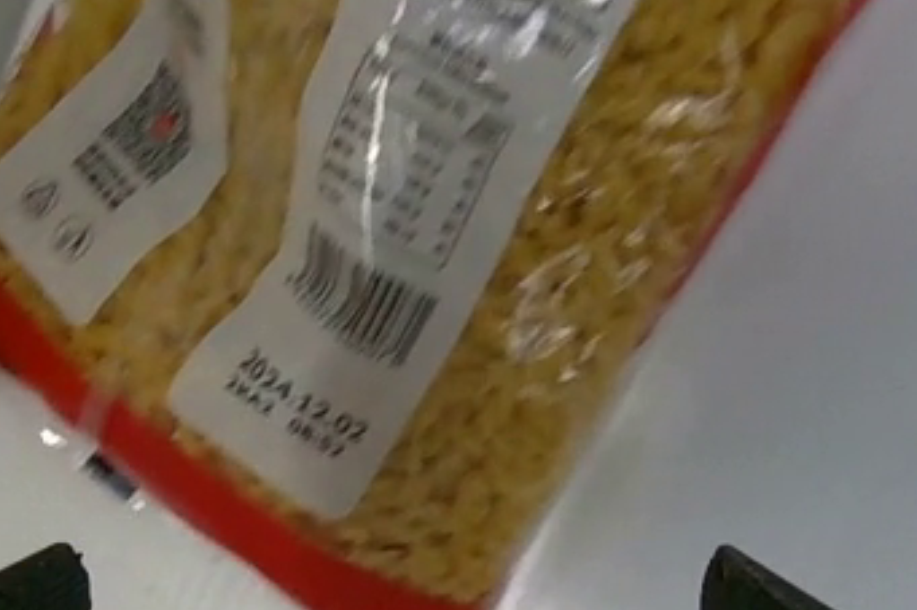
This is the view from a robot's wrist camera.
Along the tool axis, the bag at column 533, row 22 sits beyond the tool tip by 9.4cm.
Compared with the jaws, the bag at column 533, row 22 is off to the right.
